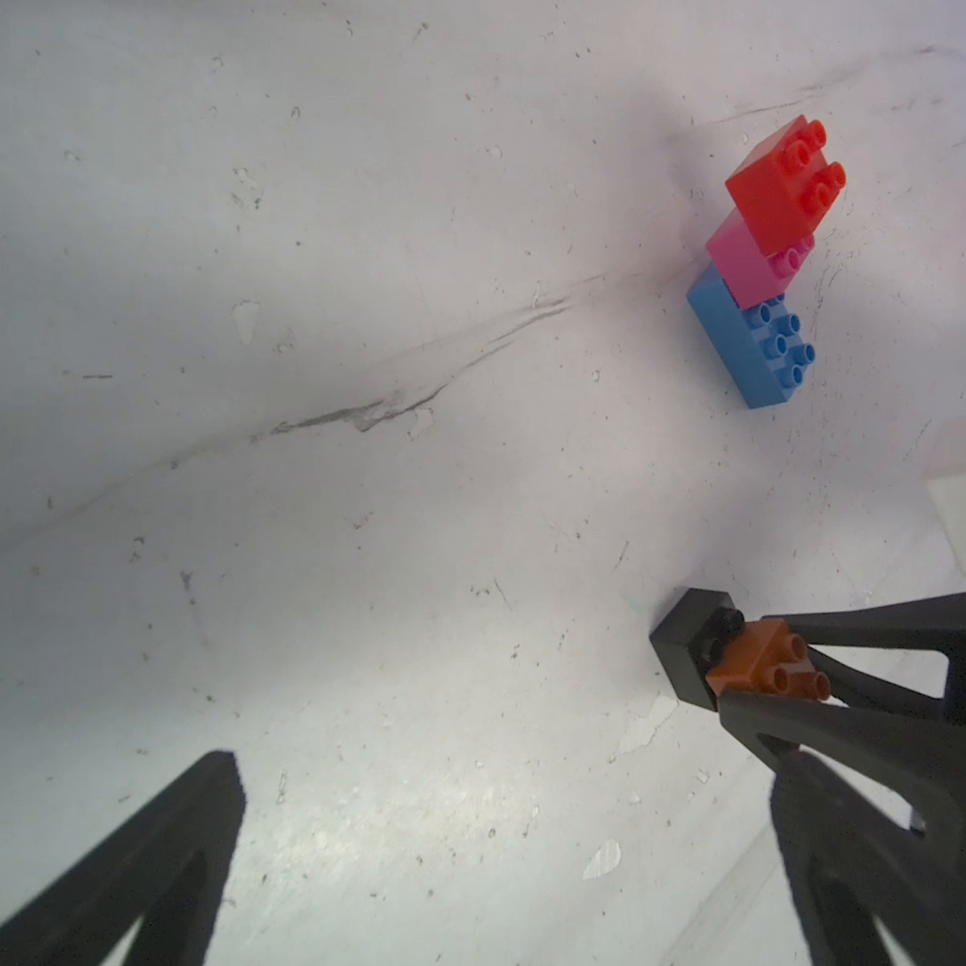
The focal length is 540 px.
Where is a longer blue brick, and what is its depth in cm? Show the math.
Pixel: (755, 336)
Endpoints: (717, 350), (787, 310)
Size in pixels = sqrt((787 - 717)**2 + (350 - 310)**2) = 81 px
Physical size ~ 3.7 cm
Distance from the camera = focal length * physical size / size in pixels = 540 * 3.7 / 81 = 24.7 cm
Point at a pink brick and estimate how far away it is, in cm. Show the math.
Pixel: (755, 276)
Endpoints: (715, 232), (790, 281)
Size in pixels = sqrt((790 - 715)**2 + (281 - 232)**2) = 90 px
Physical size ~ 3.5 cm
Distance from the camera = focal length * physical size / size in pixels = 540 * 3.5 / 90 = 21.0 cm
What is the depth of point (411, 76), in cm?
17.9
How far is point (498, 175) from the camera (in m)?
0.194
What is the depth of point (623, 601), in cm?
21.1
